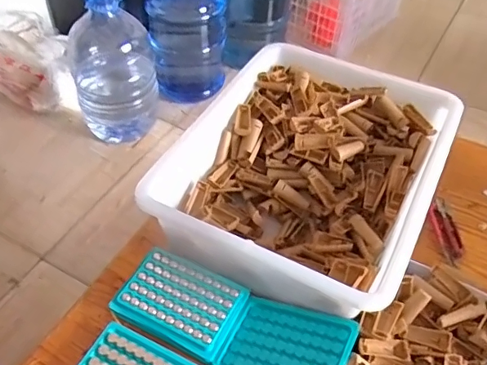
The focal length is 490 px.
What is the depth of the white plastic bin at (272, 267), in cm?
62.9
